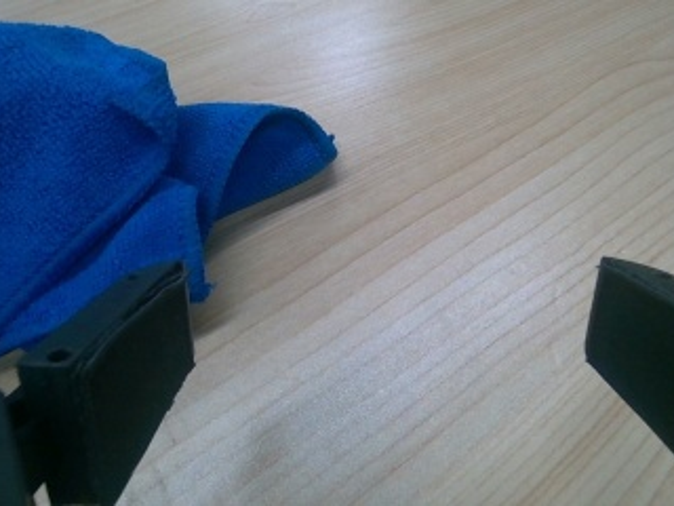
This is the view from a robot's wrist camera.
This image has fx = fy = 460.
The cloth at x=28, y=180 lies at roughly 0.138 m from the camera.
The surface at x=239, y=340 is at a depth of 0.155 m.
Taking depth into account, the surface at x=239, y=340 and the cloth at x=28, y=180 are 0.081 m apart.
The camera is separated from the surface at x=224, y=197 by 0.171 m.
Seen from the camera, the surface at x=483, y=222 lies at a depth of 0.180 m.
